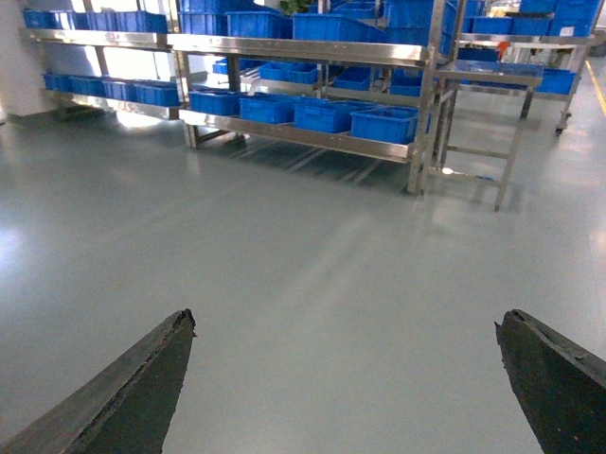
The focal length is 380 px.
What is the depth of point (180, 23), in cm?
270.9
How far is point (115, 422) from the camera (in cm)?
6.6
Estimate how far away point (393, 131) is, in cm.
224.8
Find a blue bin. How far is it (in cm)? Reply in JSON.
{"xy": [392, 125], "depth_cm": 223.5}
